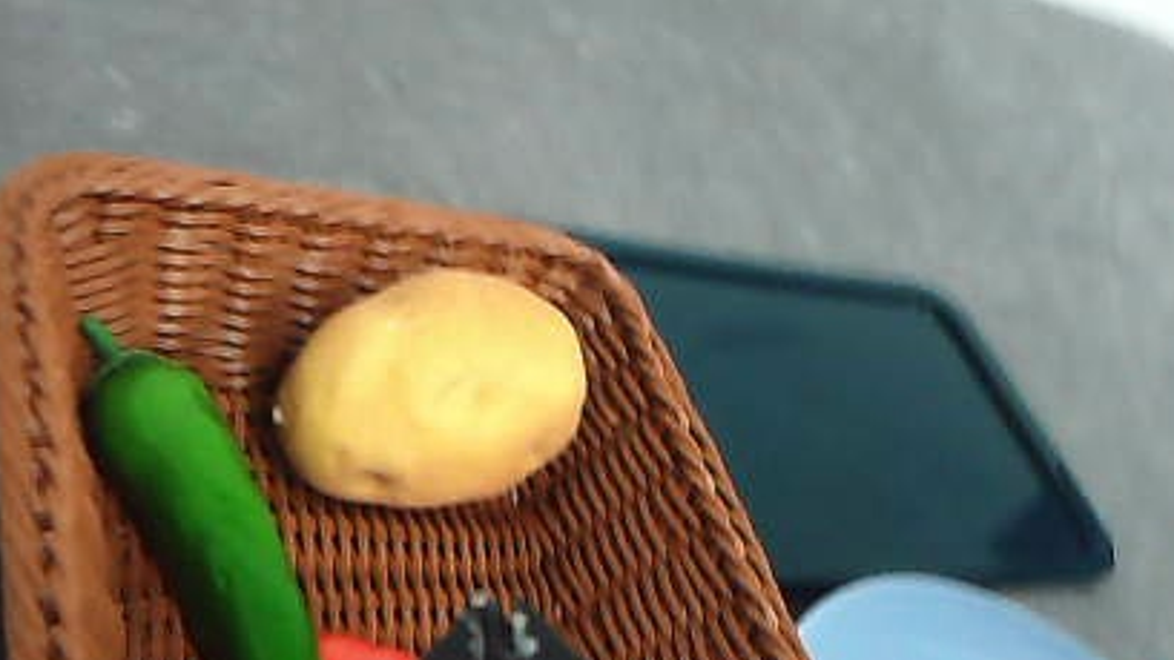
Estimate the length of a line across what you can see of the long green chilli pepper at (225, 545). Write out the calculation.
Physical size ~ 3.0 cm
Opposite edges: (161, 569), (277, 527)
Apparent size = sqrt((277 - 161)**2 + (569 - 527)**2) = 123 px
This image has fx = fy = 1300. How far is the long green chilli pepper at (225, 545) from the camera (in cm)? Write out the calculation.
Depth = focal length * physical size / apparent size = 1300 * 3.0 / 123 = 31.7 cm
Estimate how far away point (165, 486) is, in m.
0.314
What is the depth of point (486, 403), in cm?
33.8
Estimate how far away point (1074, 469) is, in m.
0.582
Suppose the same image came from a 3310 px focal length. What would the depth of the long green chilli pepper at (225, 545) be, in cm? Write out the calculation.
Depth = focal length * physical size / apparent size = 3310 * 3.0 / 123 = 80.7 cm
